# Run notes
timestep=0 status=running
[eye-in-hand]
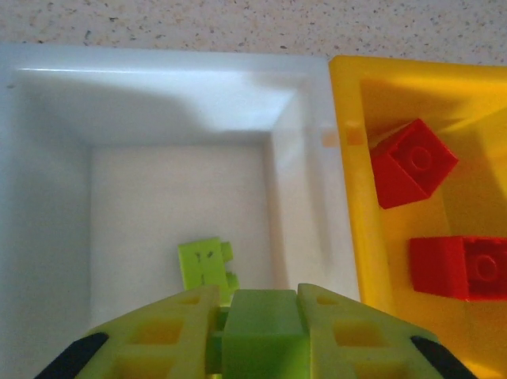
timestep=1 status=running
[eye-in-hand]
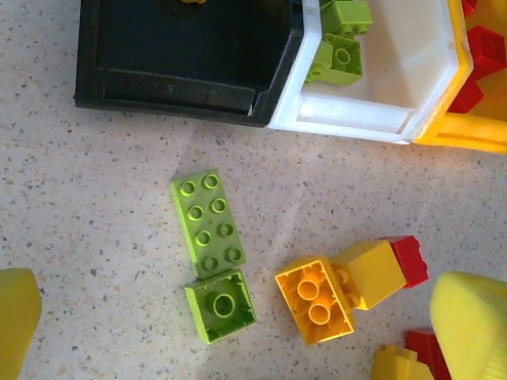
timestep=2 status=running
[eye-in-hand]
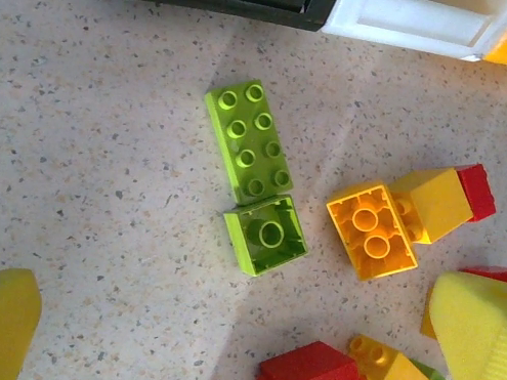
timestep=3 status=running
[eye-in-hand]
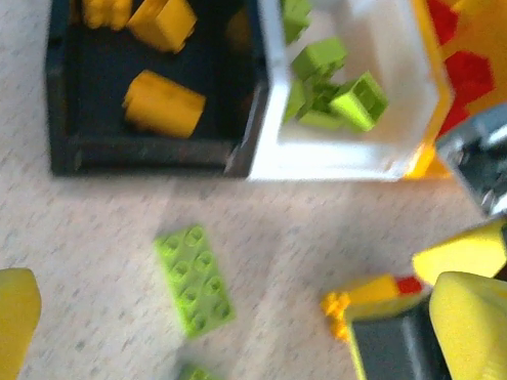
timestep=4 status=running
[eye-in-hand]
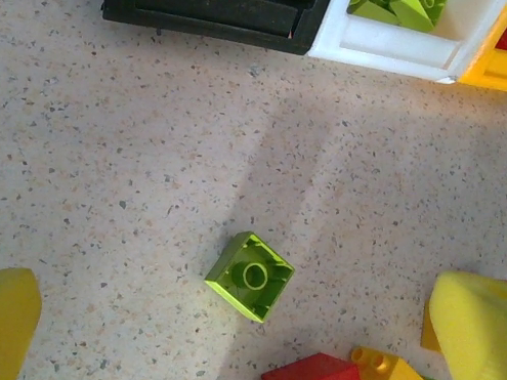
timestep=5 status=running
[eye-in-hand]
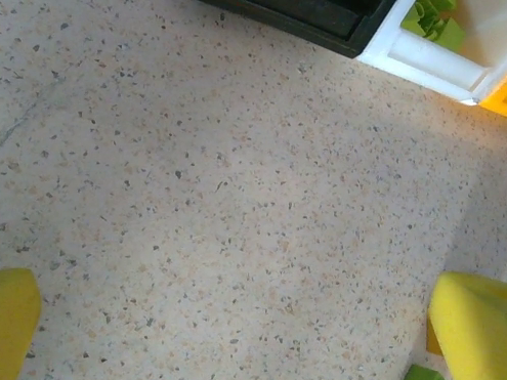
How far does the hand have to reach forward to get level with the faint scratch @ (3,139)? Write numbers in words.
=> nine centimetres
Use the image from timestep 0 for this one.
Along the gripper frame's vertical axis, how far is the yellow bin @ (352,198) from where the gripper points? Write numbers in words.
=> two centimetres up
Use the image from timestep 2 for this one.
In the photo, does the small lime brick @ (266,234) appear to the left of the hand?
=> no
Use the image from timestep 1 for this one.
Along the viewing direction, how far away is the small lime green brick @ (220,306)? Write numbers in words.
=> twenty-three centimetres
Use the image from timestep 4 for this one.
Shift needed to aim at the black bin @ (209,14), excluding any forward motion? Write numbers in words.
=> one centimetre left and four centimetres up
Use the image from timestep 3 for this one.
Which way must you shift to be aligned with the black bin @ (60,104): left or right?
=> left
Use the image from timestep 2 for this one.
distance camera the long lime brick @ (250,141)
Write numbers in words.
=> twenty-one centimetres
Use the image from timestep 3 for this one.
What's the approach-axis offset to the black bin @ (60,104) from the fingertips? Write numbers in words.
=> twelve centimetres
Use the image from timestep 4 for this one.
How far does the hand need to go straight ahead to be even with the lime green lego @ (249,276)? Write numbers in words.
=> eight centimetres
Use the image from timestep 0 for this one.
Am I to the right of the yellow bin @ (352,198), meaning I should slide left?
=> no
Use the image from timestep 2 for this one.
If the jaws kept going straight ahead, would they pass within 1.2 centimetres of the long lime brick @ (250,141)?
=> no
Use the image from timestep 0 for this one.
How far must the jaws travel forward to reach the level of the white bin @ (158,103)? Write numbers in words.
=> six centimetres
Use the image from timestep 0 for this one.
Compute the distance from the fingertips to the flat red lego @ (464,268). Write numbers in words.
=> twelve centimetres
